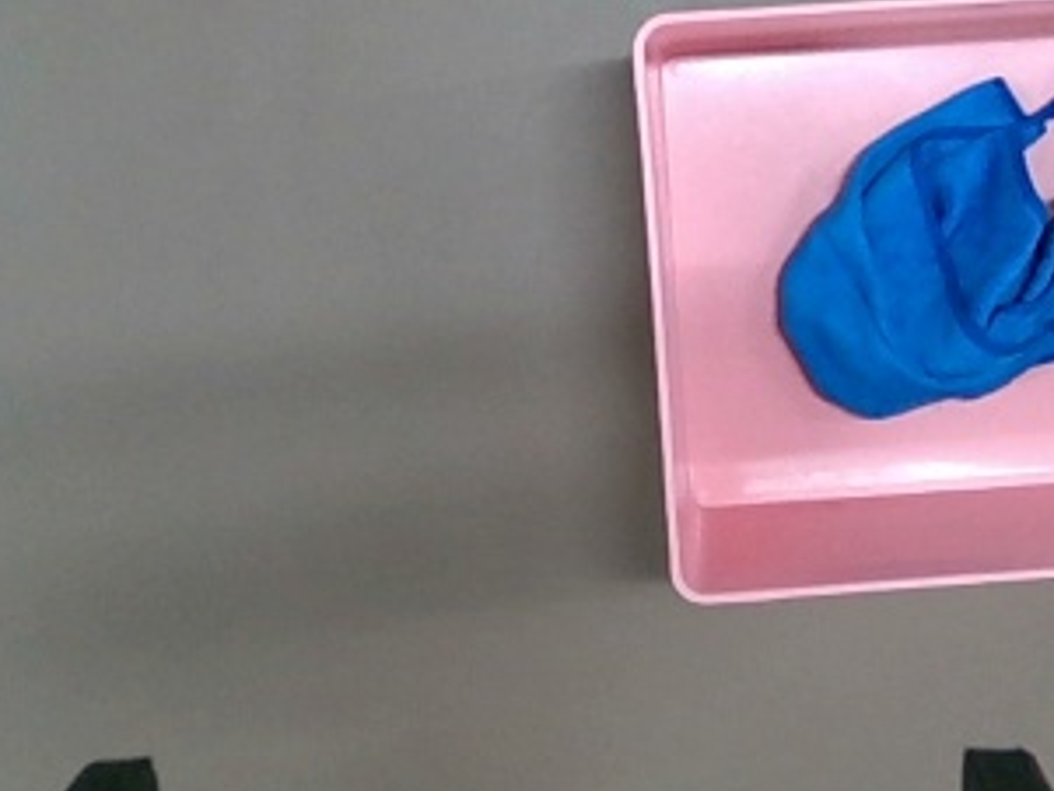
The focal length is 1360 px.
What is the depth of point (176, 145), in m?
0.632
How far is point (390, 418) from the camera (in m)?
0.649
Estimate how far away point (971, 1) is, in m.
0.531
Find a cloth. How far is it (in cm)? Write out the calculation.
Position in the image: (929, 288)
Edge pixels: (921, 116), (1019, 371)
Size in pixels = √((1019 - 921)² + (371 - 116)²) = 273 px
True size ≈ 12.4 cm
Distance from the camera = focal length · true size / size in pixels = 1360 · 12.4 / 273 = 61.8 cm
